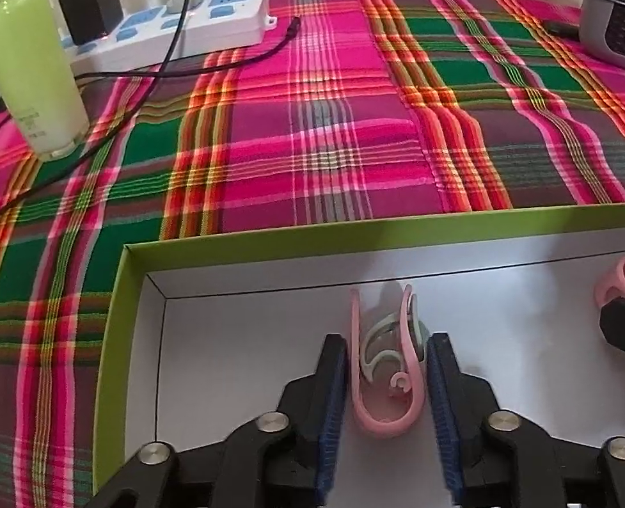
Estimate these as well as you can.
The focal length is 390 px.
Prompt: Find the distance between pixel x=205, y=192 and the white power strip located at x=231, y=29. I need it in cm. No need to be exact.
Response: 15 cm

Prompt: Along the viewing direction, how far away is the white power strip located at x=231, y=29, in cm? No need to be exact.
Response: 25 cm

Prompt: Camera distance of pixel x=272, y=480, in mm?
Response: 67 mm

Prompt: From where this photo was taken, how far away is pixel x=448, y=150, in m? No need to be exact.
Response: 0.18 m

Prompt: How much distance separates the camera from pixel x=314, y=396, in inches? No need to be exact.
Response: 3 in

